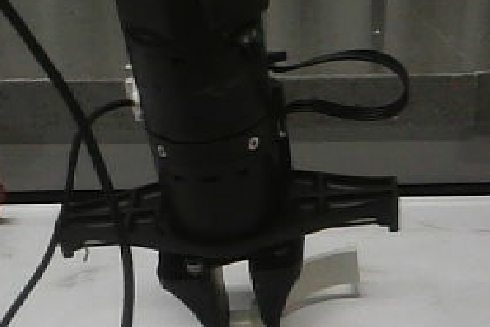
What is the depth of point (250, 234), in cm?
38.1
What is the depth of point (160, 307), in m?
0.507
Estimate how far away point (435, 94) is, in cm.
61.6
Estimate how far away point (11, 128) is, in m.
0.628
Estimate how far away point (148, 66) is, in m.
0.333
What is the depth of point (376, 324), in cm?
48.2
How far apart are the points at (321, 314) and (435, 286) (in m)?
0.079
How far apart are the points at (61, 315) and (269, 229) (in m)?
0.171
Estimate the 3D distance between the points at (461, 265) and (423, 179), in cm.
13.1
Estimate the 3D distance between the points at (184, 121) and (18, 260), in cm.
26.4
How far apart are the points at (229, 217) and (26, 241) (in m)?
0.267
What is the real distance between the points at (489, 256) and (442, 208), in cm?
8.5
